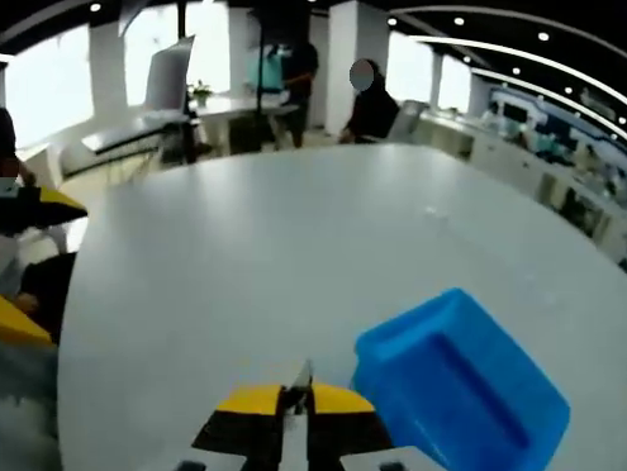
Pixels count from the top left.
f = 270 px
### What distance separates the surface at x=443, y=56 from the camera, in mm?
It's about 4191 millimetres away.

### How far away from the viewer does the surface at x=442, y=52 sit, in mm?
Close to 4137 millimetres.

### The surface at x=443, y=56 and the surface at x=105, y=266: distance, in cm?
roughly 624.0 centimetres

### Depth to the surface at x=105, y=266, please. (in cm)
It's about 28.1 centimetres away.

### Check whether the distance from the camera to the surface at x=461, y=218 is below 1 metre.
Yep

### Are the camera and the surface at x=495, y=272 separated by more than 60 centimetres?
Nope

